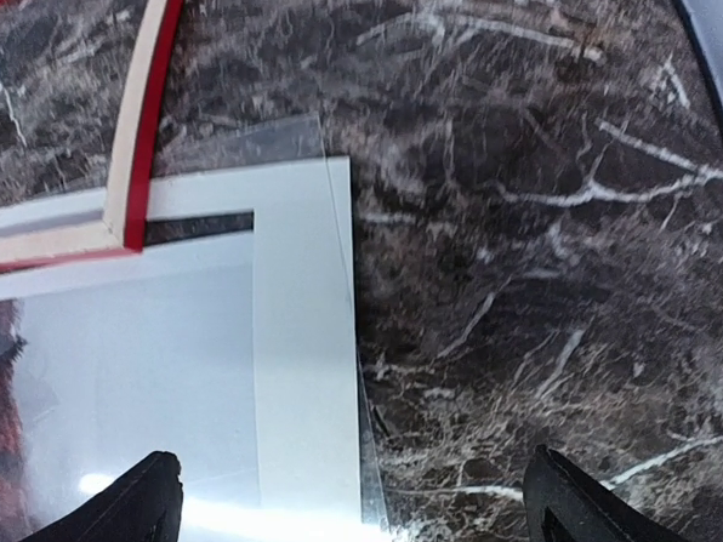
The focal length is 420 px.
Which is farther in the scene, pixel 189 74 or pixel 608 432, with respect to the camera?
pixel 189 74

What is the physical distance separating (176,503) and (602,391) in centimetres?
20.4

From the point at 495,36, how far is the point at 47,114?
1.061 ft

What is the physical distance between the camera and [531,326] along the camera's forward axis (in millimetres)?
199

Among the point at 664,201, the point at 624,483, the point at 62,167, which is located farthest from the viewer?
the point at 62,167

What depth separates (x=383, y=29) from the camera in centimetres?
23.1

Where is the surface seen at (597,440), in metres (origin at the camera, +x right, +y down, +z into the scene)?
(0.128, 0.091, 0.187)

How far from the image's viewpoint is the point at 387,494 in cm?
18.8

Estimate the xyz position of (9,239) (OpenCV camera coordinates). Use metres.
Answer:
(-0.219, -0.020, 0.193)

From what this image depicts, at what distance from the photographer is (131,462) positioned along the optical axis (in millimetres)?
190

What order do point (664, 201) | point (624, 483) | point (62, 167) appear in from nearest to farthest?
1. point (624, 483)
2. point (664, 201)
3. point (62, 167)

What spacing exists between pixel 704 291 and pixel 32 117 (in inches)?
19.15

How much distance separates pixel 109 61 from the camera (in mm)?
239

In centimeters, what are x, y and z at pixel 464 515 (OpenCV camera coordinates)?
(5.3, 12.6, 18.5)

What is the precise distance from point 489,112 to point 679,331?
172mm

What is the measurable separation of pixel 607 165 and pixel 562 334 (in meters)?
0.104

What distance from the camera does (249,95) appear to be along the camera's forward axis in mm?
227

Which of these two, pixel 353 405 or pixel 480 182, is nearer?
pixel 353 405

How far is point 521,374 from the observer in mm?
195

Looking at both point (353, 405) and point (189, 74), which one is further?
point (189, 74)

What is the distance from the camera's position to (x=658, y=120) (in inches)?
8.45

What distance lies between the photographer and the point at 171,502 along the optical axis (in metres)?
0.089

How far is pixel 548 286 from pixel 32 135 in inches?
14.35
